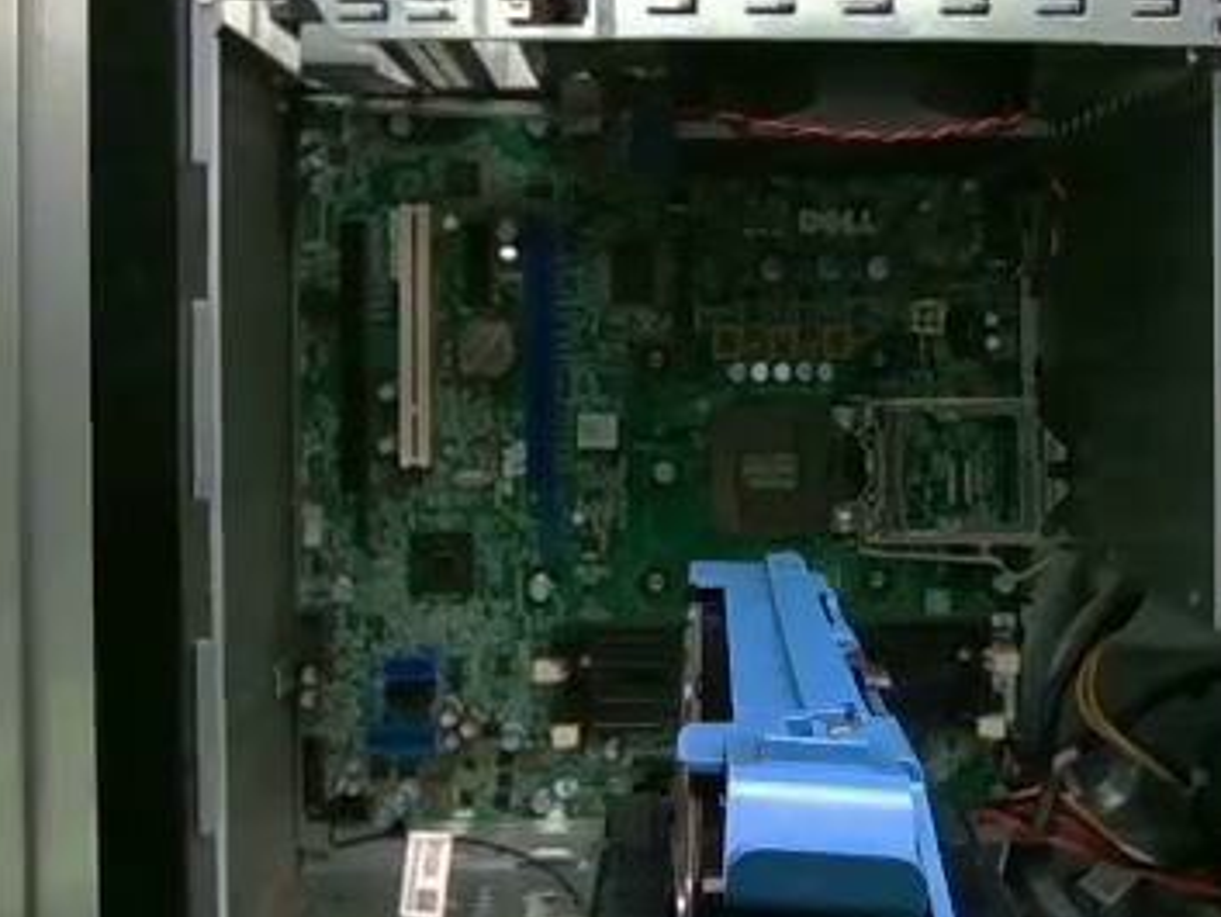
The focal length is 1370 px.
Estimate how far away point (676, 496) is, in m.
0.460
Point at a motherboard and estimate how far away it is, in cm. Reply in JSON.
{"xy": [603, 361], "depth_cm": 45.8}
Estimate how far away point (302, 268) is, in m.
0.453
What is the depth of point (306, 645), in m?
0.449
